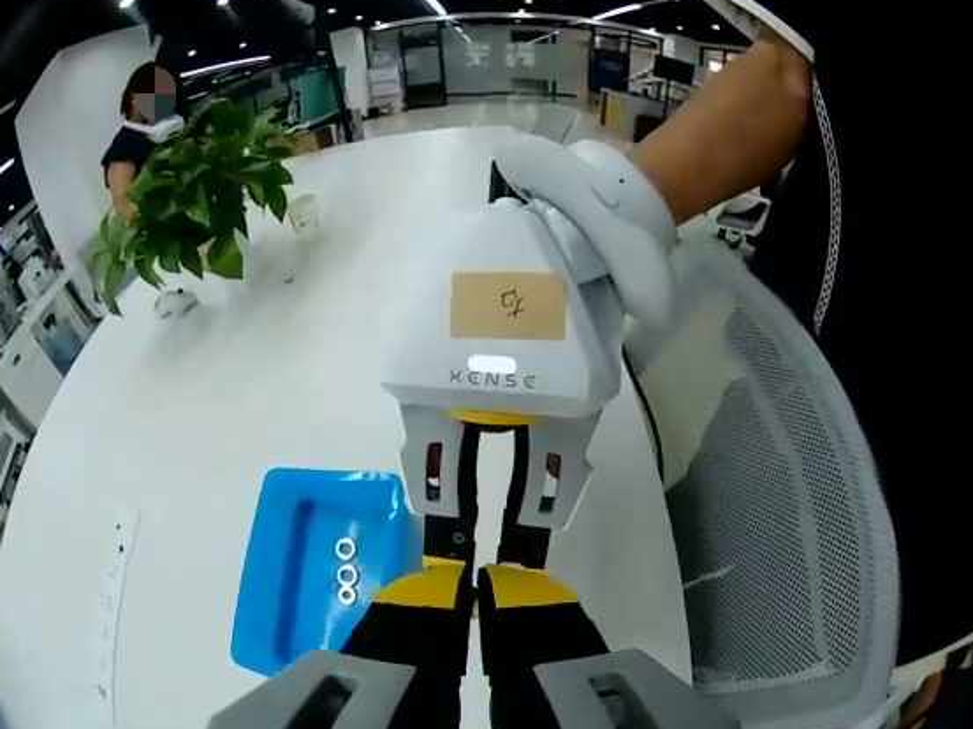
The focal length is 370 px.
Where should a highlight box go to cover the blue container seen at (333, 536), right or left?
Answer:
left
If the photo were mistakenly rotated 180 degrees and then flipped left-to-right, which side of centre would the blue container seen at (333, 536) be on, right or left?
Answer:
left
